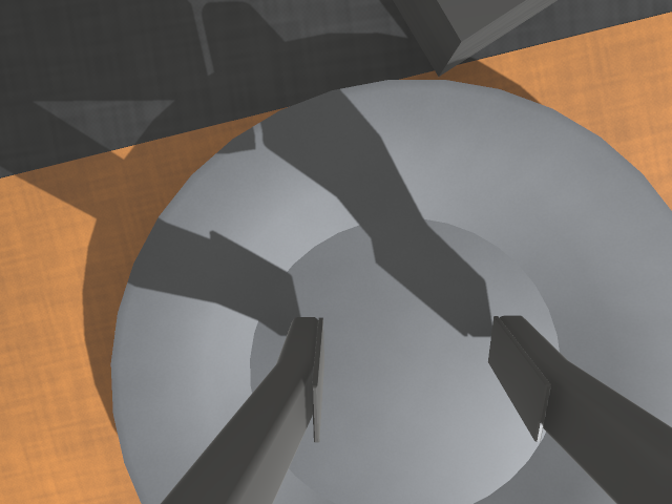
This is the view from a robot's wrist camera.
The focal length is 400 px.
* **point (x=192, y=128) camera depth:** 157 mm
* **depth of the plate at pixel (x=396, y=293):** 155 mm
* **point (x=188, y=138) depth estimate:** 157 mm
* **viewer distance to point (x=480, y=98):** 133 mm
